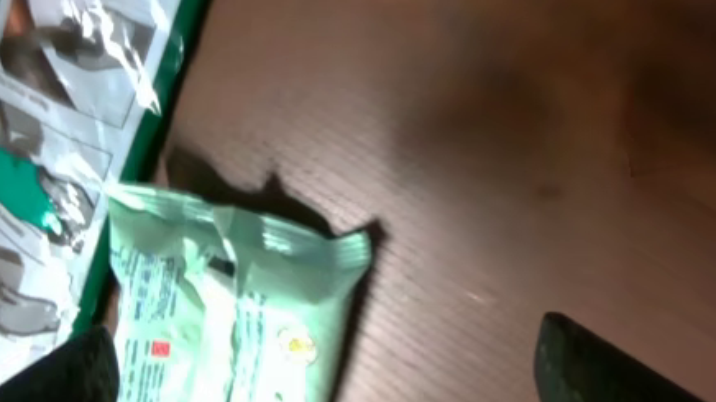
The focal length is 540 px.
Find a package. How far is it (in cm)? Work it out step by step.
Location: (237, 281)
Opposite edges: (118, 326), (344, 327)
Apparent size = √((344 - 118)² + (327 - 326)²) = 226 px
Physical size ≈ 7.0 cm
Distance from the camera = focal length × physical size / apparent size = 540 × 7.0 / 226 = 16.7 cm
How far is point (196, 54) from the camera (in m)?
0.170
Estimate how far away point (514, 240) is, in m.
0.144
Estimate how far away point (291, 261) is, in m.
0.154
